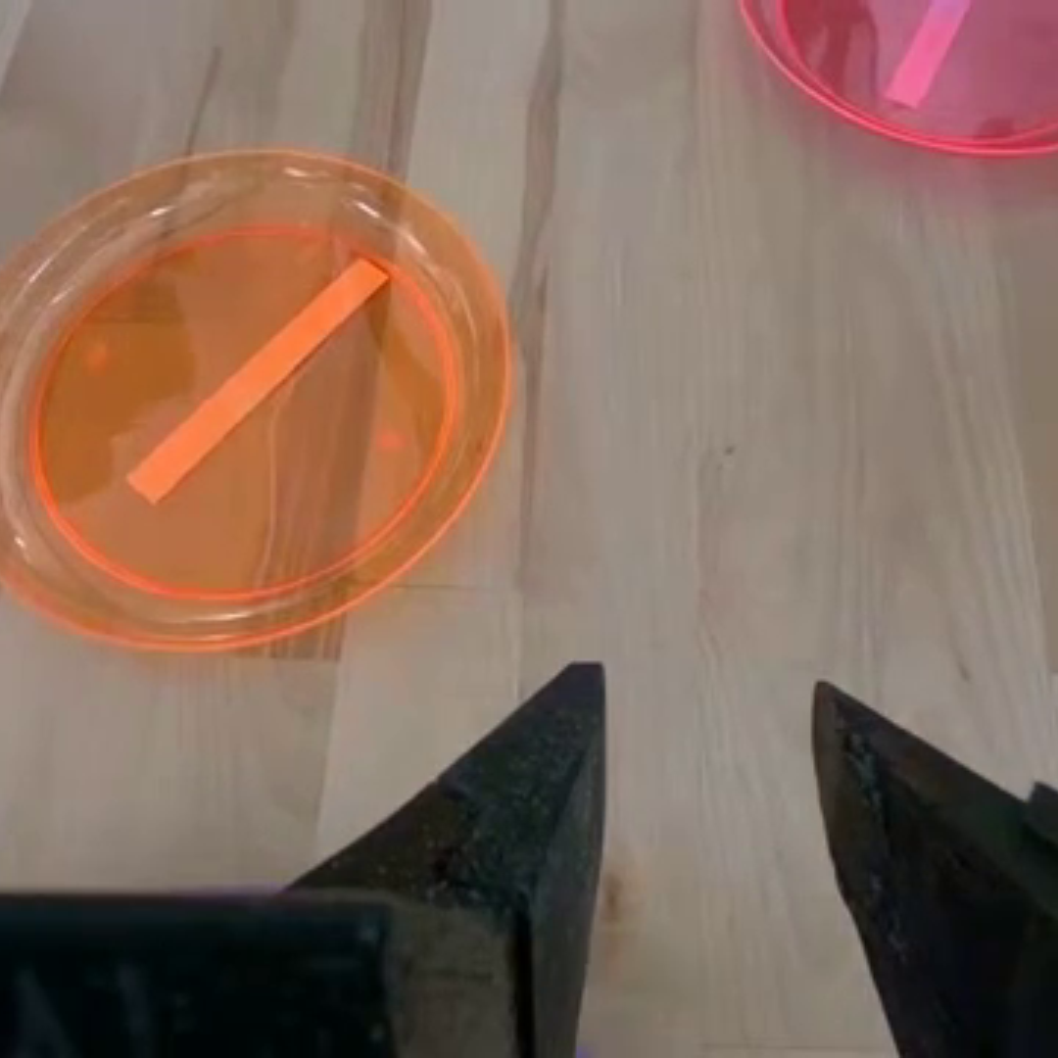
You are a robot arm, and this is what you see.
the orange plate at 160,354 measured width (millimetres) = 161
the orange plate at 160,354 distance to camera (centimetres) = 28
